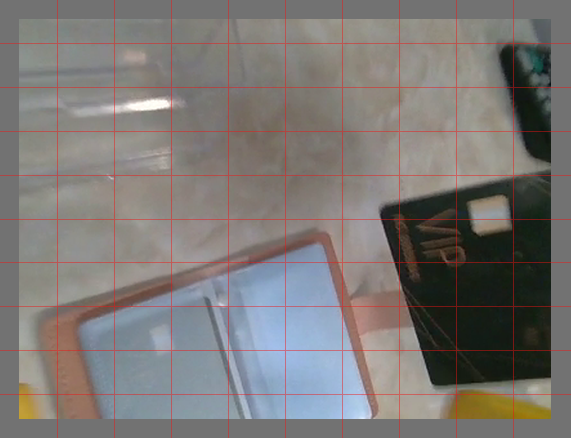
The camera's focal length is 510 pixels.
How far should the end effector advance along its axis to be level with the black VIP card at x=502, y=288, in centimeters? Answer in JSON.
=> {"result_cm": 5.3}
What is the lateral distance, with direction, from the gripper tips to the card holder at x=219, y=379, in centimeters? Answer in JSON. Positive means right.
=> {"right_cm": -0.9}
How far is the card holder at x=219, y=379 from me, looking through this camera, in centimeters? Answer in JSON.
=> {"result_cm": 21.5}
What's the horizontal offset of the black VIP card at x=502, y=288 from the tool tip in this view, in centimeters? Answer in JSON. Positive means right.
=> {"right_cm": 7.5}
